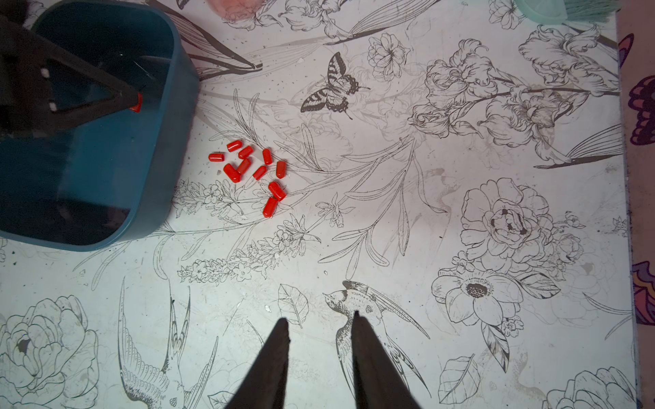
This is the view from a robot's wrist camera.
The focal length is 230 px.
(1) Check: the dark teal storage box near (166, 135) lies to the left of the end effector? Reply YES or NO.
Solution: YES.
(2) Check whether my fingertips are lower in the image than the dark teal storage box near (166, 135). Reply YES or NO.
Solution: YES.
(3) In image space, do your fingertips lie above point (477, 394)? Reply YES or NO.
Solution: YES.
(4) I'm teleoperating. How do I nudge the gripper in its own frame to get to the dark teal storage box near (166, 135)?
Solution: Left by 0.165 metres, then up by 0.037 metres, then forward by 0.181 metres.
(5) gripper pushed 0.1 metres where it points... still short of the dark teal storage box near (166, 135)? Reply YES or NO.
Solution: YES.
